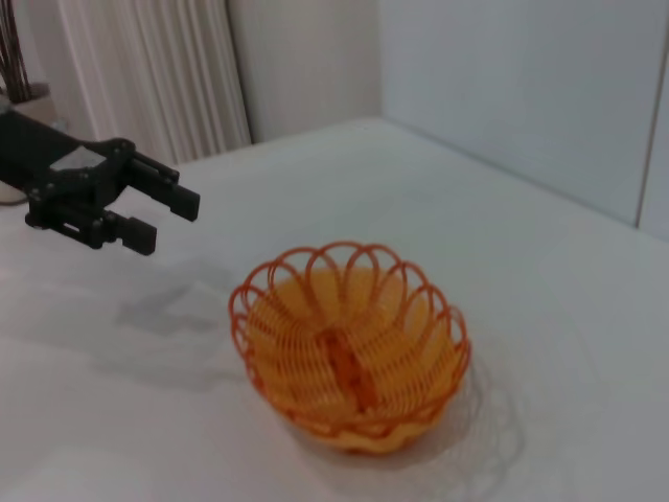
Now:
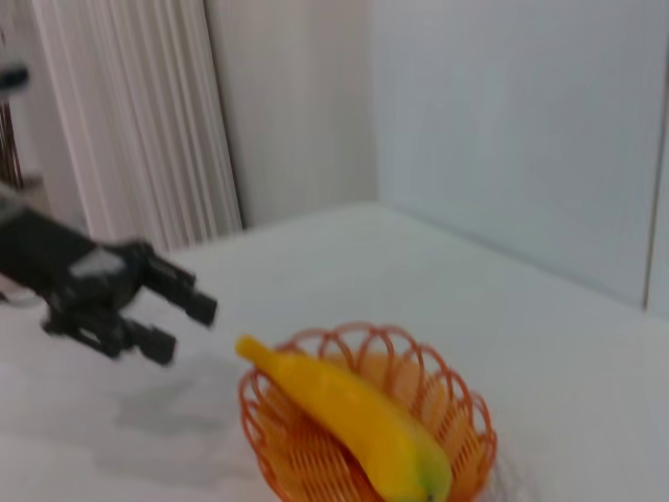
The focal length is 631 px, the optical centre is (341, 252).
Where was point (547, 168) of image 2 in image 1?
[550, 85]
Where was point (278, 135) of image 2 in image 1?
[287, 49]
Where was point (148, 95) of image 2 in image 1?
[155, 5]
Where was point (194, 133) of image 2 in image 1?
[202, 46]
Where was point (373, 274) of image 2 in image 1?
[371, 191]
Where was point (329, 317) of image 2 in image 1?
[324, 232]
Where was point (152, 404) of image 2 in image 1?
[148, 308]
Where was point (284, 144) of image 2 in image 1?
[293, 59]
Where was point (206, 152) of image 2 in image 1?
[214, 66]
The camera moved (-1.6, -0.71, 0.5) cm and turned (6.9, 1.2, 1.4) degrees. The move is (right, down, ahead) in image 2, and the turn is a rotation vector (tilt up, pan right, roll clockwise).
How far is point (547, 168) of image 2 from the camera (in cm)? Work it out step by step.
Match in image 1: (550, 85)
Lens distortion: small
Corrected for the turn = (550, 85) rotated by (-6.9, -1.2, -1.4) degrees = (527, 160)
Disparity in x = 527 − 547 = -20 px
Pixels from centre = 527 − 341 = 186 px
Depth = (focal length × move right − pixels from centre × move ahead) / disparity = (631 × (-1.6) − 186 × 0.5) / (-20) = (-1009.6 − 93) / (-20) = -1102.6 / (-20) = 55.1 cm
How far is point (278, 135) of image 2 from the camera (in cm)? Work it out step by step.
Match in image 1: (287, 49)
Lens distortion: small
Corrected for the turn = (287, 49) rotated by (-6.9, -1.2, -1.4) degrees = (272, 131)
Disparity in x = 272 − 278 = -6 px, too small to triangulate
Depth by eye ≈ 141.0 cm
